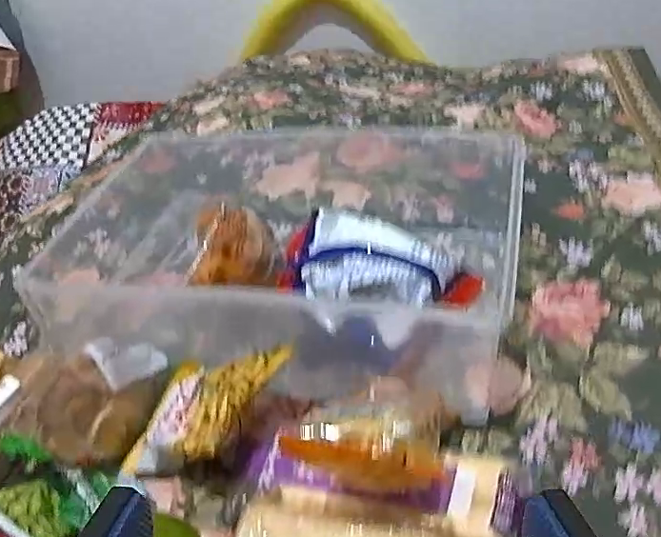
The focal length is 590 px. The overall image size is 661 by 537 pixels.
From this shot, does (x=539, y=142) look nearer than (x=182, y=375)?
No

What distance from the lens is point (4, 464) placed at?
279mm

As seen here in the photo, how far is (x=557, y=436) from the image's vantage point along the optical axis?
0.240m

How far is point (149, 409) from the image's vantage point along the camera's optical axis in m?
0.277

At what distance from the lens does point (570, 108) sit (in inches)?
20.96

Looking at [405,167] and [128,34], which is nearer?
[405,167]

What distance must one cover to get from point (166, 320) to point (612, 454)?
0.701 feet

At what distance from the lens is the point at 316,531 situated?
0.618 ft

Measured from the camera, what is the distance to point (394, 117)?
1.765ft

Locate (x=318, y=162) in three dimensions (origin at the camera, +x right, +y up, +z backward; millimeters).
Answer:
(-8, 69, -377)

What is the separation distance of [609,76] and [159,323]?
53.2 cm

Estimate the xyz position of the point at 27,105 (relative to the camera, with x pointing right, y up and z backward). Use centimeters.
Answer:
(-92.4, 53.1, -160.2)

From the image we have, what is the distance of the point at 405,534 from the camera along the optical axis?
0.183 meters

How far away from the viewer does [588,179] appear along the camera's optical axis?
1.359ft

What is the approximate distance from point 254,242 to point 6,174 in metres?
0.851

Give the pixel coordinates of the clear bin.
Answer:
(255,315)

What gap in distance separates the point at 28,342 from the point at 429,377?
11.18 inches
